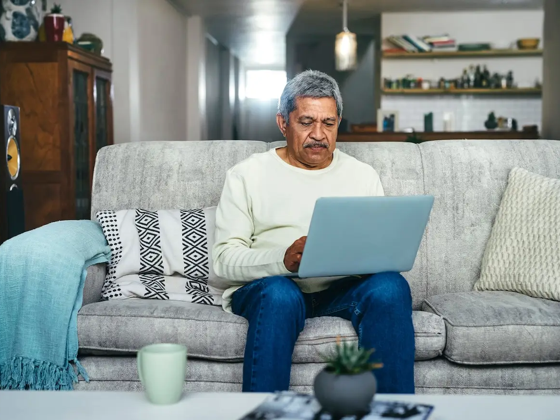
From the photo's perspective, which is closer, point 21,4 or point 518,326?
point 518,326

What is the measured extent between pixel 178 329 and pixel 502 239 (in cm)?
104

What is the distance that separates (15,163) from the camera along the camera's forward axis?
3233 mm

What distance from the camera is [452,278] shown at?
2.09 meters

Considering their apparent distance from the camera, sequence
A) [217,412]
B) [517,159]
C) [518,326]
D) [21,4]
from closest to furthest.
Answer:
[217,412]
[518,326]
[517,159]
[21,4]

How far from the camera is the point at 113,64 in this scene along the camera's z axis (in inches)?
217

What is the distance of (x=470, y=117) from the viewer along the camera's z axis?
7451mm

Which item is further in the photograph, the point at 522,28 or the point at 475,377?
the point at 522,28

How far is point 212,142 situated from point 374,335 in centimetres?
104

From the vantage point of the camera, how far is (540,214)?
195 centimetres

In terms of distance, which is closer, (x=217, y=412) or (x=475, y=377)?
(x=217, y=412)

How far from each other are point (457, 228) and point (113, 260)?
1.12 meters

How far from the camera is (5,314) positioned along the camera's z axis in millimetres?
1707

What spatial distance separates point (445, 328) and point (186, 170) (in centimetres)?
101

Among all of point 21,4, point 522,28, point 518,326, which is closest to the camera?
point 518,326

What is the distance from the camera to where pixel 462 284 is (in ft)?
6.84

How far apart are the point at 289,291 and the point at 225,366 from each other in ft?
1.03

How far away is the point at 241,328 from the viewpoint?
166cm

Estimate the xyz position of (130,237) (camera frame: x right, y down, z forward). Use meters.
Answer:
(-0.47, 0.08, 1.98)

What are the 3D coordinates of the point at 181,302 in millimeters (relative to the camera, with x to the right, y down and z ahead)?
(-289, 270, 1872)

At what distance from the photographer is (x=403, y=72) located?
740 centimetres

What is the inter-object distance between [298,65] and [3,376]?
830 cm

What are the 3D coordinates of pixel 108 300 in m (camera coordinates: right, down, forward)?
(-0.51, 0.27, 1.89)
